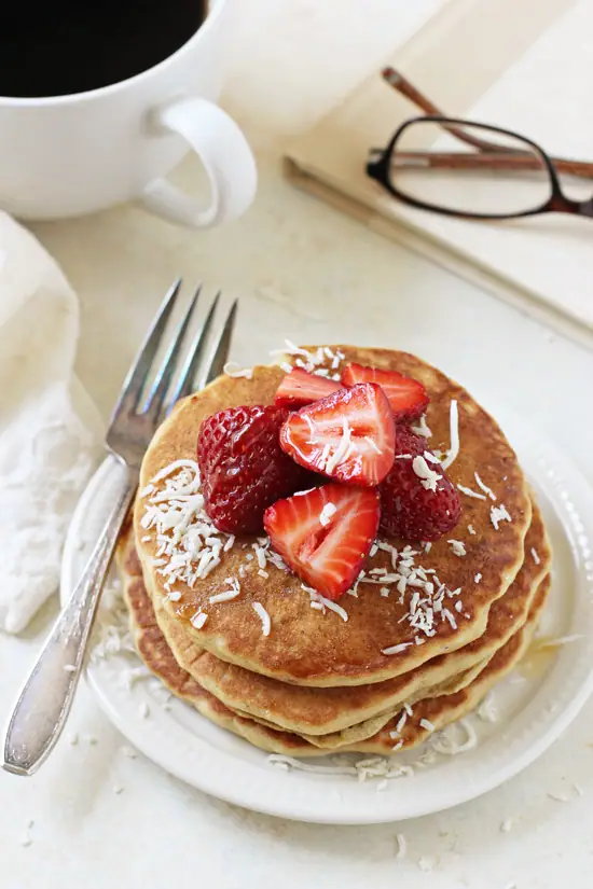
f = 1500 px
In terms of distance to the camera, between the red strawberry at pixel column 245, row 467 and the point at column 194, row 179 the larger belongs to the point at column 194, row 179.
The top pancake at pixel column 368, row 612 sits 40cm from the camera.
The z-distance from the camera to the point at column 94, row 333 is 51cm.
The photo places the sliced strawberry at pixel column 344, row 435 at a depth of 39cm.
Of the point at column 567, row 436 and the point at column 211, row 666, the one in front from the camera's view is the point at column 211, row 666.
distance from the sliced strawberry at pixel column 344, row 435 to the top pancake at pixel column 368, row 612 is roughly 5cm
